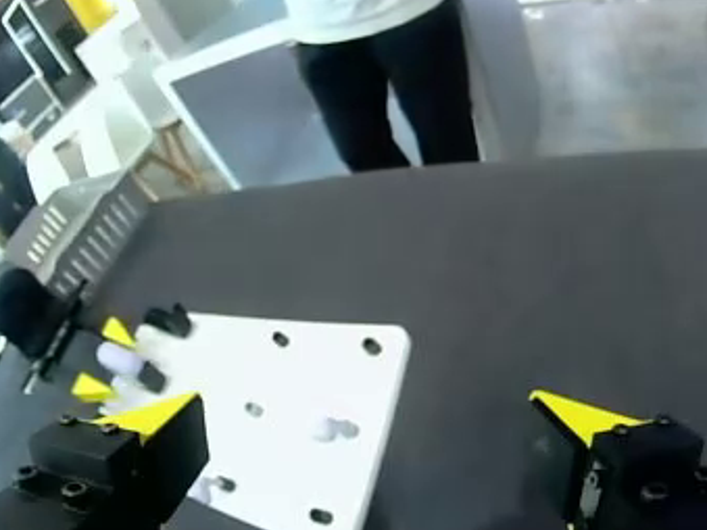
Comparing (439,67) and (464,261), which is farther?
(439,67)

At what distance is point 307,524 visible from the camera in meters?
0.24

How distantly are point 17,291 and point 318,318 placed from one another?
0.29 m

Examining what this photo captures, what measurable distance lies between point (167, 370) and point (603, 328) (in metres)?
0.36

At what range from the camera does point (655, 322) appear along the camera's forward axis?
22.5cm

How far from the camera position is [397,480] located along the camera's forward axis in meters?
0.24

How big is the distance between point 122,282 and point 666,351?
1.915 ft

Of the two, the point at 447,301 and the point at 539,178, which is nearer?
the point at 447,301

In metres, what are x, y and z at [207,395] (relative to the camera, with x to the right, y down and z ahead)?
(-0.122, 0.108, 0.343)

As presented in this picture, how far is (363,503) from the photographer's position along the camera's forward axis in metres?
0.24

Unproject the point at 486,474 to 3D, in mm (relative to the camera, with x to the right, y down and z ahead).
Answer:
(73, 120, 223)

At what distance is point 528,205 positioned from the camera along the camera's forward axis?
0.33 m

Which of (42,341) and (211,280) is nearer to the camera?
(42,341)

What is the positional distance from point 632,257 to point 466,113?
28.73 inches

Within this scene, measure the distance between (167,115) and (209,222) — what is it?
1912mm

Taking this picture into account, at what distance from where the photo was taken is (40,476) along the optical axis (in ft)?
0.20

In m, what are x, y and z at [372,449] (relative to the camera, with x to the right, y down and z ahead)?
(0.010, 0.114, 0.257)

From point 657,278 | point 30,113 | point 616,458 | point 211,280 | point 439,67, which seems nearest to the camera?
point 616,458

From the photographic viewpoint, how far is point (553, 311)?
0.27 metres

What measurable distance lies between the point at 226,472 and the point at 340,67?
78.9 cm

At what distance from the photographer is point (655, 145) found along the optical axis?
1159mm

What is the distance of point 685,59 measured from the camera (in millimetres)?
1331

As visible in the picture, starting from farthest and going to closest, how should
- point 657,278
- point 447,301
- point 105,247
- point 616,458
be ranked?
point 105,247
point 447,301
point 657,278
point 616,458
